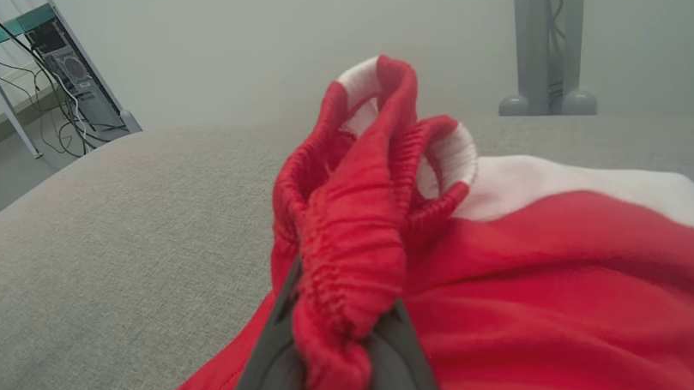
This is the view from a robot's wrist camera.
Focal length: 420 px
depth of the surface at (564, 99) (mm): 558
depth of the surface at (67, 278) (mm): 332
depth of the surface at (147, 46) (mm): 921
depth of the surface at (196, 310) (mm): 244
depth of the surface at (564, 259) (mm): 141
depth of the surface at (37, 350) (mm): 267
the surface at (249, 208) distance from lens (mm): 330
